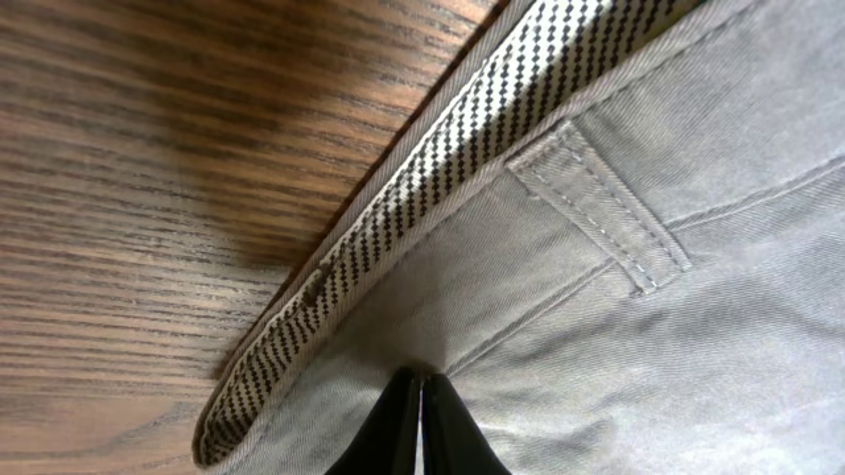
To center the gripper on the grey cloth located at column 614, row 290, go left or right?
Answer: From what I can see, right.
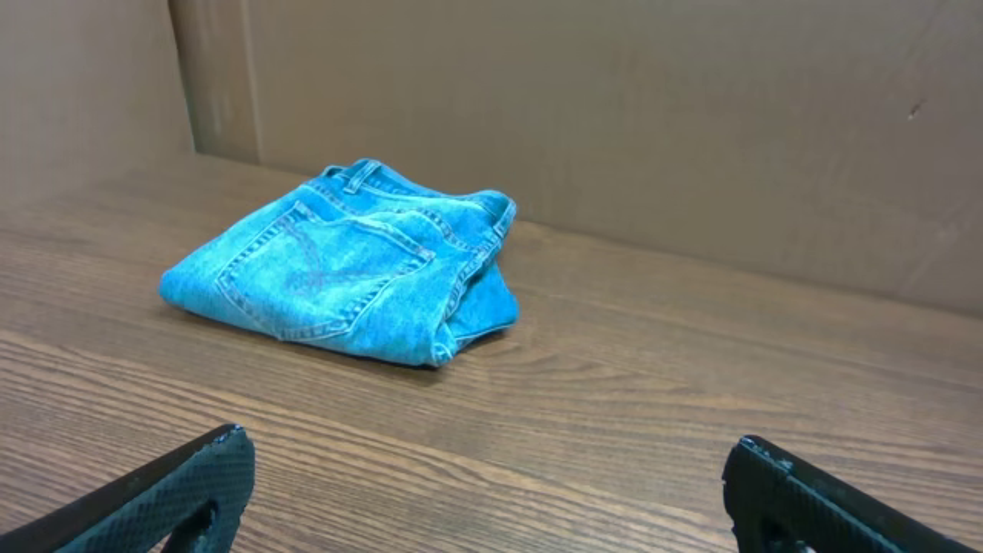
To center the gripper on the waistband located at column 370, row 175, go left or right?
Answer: From what I can see, left.
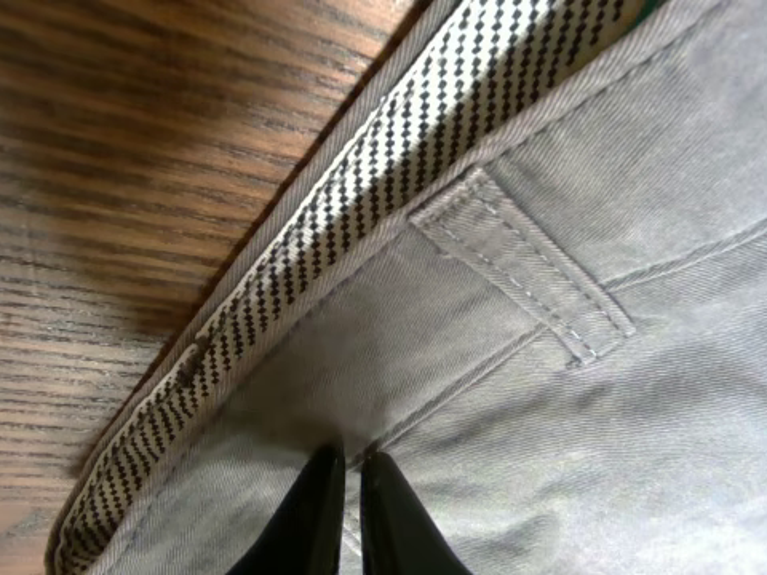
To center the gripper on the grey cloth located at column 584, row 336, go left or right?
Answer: From what I can see, right.
